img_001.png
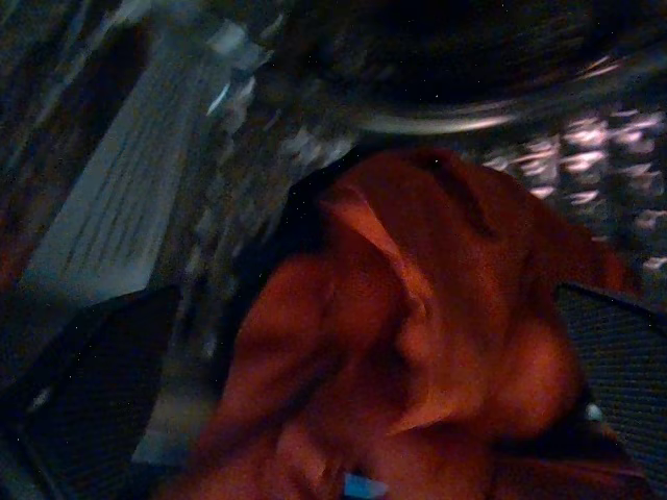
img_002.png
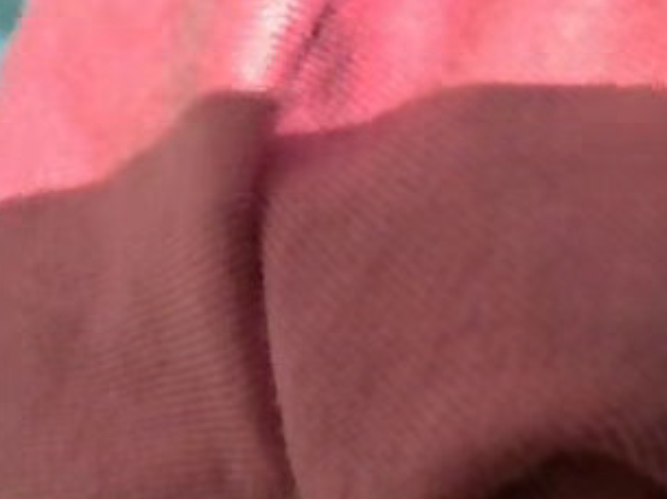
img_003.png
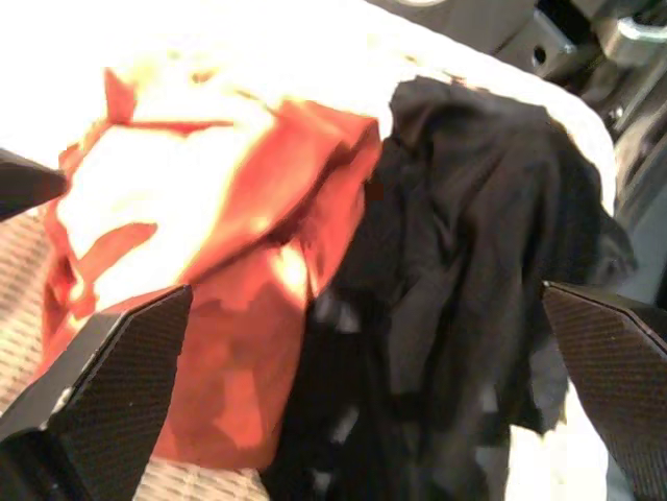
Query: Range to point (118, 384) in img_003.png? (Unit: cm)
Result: Close to 7cm.
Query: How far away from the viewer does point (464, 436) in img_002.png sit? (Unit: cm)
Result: It's roughly 6cm from the lens.
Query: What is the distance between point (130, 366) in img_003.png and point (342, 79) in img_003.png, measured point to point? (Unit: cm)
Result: Looks like 21cm.
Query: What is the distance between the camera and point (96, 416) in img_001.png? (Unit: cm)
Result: 6cm from the camera.
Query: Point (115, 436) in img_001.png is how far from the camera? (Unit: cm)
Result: I'd say 7cm.
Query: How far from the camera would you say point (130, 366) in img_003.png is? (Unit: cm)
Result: 8cm.
